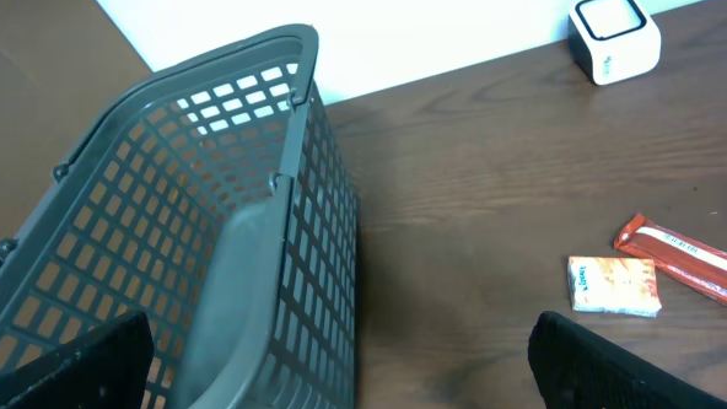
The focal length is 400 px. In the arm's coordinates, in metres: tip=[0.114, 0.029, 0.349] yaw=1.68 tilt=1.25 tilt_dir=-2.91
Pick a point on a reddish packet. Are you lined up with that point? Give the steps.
Reddish packet: pixel (687, 259)
Going straight down, the gripper lands: below the picture
Error right in the picture ≈ 0.240 m
Error up in the picture ≈ 0.178 m
Picture right, in the arm's axes = (cos(yaw), sin(yaw)) = (cos(1.68), sin(1.68)) = (-0.109, 0.994)
Picture up, in the arm's axes = (-sin(yaw), cos(yaw)) = (-0.994, -0.109)
Move = error right × picture right + error up × picture up = 0.240 × (-0.109, 0.994) + 0.178 × (-0.994, -0.109) = (-0.203, 0.219) m
Goal = tip + move = (0.114, 0.029) + (-0.203, 0.219) = (-0.089, 0.248) m
Distance to move = √((-0.203)² + 0.219²) = 0.299 m
Lined up (within 0.02 m)? 0.299 ≥ 0.02, so no
